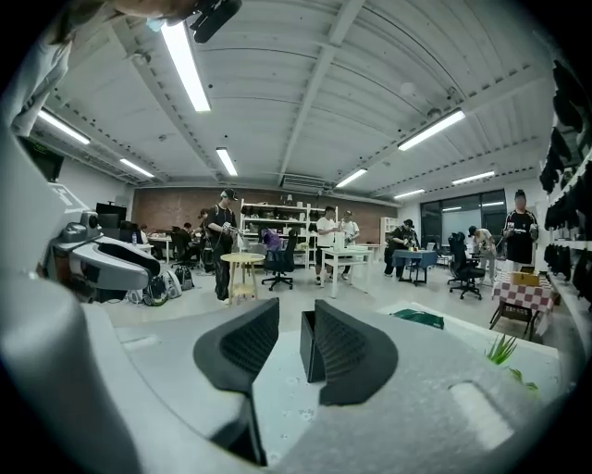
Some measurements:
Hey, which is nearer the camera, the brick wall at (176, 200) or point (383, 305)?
Point (383, 305).

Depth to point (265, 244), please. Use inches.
Roughly 123.6 in.

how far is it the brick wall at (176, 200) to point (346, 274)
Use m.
Roughly 5.485 m.

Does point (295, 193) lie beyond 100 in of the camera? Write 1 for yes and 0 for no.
1

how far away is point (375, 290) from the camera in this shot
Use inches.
Roughly 90.8 in.

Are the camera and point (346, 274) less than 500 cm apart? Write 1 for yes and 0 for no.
1

